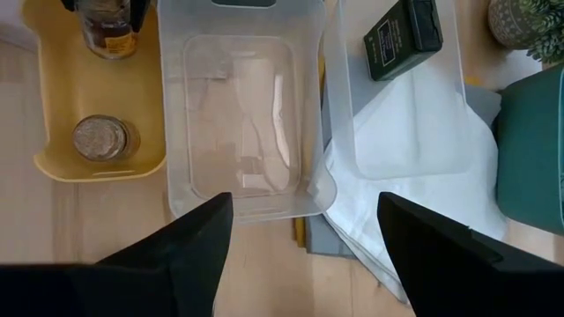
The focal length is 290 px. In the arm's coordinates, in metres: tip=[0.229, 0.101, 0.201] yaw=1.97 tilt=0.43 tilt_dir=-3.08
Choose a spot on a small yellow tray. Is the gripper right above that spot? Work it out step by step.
Small yellow tray: pixel (92, 84)
Spot straight below the gripper: (263, 184)
Error right in the image ≈ -0.170 m
Error up in the image ≈ 0.099 m
Image right, in the arm's axes = (cos(yaw), sin(yaw)) = (cos(1.97), sin(1.97)) = (-0.389, 0.921)
Image up, in the arm's axes = (-sin(yaw), cos(yaw)) = (-0.921, -0.389)
Move = error right * image right + error up * image up = -0.170 * (-0.389, 0.921) + 0.099 * (-0.921, -0.389) = (-0.025, -0.195) m
Goal = tip + move = (0.229, 0.101) + (-0.025, -0.195) = (0.204, -0.094) m
Length of the move = sqrt((-0.025)^2 + (-0.195)^2) = 0.197 m
Lined up (within 0.02 m)? 0.197 >= 0.02, so no
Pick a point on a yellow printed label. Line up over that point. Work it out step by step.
Yellow printed label: pixel (120, 45)
Spot straight below the gripper: (263, 184)
Error right in the image ≈ -0.126 m
Error up in the image ≈ 0.120 m
Image right, in the arm's axes = (cos(yaw), sin(yaw)) = (cos(1.97), sin(1.97)) = (-0.389, 0.921)
Image up, in the arm's axes = (-sin(yaw), cos(yaw)) = (-0.921, -0.389)
Move = error right * image right + error up * image up = -0.126 * (-0.389, 0.921) + 0.120 * (-0.921, -0.389) = (-0.062, -0.163) m
Goal = tip + move = (0.229, 0.101) + (-0.062, -0.163) = (0.167, -0.062) m
Length of the move = sqrt((-0.062)^2 + (-0.163)^2) = 0.174 m
Lined up to begin with (within 0.02 m)? 0.174 >= 0.02, so no
